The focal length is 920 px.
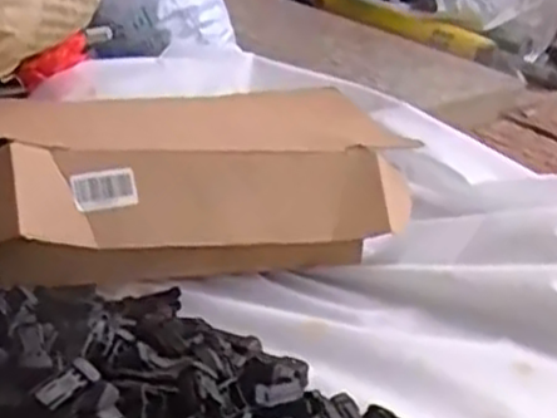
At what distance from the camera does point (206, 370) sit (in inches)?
21.41

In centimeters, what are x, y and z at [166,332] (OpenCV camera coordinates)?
(-7.6, 8.3, 62.2)

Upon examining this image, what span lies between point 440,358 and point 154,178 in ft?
0.839

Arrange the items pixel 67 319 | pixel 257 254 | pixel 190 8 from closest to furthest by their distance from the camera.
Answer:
pixel 67 319 < pixel 257 254 < pixel 190 8

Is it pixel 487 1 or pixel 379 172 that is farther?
pixel 487 1

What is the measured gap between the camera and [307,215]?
74.1 centimetres

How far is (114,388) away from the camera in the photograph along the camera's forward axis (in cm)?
51.1

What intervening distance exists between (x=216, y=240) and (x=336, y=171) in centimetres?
11.4

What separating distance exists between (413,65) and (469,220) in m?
0.825

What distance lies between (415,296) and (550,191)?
16.4cm

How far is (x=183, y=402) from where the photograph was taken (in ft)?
1.698

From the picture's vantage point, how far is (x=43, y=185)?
2.202 ft

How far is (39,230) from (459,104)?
0.932 m

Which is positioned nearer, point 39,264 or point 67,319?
point 67,319

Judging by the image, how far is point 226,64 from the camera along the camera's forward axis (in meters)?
1.192

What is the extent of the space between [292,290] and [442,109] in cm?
73.1

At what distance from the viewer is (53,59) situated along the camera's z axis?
0.950 meters

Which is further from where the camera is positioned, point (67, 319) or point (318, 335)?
point (318, 335)

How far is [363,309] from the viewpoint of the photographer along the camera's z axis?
0.751 meters

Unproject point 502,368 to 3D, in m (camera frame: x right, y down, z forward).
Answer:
(0.163, 0.116, 0.687)

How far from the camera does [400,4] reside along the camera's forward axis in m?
1.775

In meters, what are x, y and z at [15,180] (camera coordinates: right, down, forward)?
(-0.189, -0.021, 0.650)

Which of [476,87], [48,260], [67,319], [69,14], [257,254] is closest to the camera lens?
[67,319]
